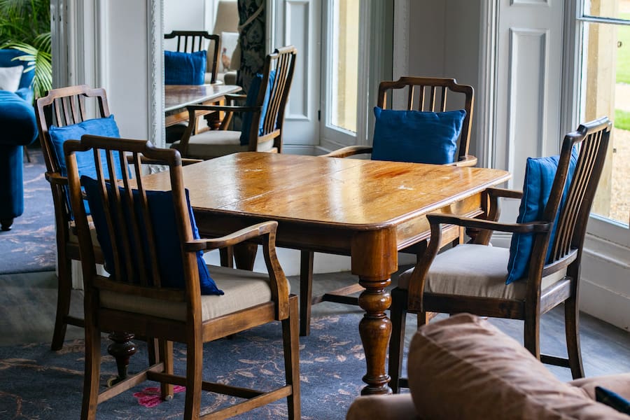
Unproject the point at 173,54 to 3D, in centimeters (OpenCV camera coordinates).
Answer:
(-74, -81, 728)

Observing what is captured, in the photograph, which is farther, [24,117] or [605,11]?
[24,117]

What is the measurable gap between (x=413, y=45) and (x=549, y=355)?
315 centimetres

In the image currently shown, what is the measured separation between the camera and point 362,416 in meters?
2.17

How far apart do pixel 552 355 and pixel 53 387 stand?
6.50 ft

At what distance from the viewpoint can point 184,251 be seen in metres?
3.76

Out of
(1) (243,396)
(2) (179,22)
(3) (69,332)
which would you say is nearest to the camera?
(1) (243,396)

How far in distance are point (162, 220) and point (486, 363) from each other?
201 centimetres

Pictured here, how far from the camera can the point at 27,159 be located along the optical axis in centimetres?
1264

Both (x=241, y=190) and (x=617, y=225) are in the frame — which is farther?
(x=617, y=225)

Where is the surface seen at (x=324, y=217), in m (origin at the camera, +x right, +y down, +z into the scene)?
(0.03, 0.02, 4.20)

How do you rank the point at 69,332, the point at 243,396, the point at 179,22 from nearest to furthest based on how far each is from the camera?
the point at 243,396, the point at 69,332, the point at 179,22

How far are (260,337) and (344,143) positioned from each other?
2272 millimetres

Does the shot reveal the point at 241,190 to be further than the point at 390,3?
No

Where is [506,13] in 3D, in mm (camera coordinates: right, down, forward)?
(965, -990, 6984)

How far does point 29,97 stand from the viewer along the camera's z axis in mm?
11958

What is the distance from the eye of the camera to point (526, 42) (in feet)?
23.0

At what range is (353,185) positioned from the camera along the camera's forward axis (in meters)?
4.99

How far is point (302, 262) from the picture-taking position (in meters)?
5.95

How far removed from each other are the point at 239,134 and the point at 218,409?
108 inches

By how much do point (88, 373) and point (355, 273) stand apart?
0.87m

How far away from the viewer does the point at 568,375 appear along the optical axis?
529 centimetres

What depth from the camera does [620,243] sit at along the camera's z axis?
6272 mm
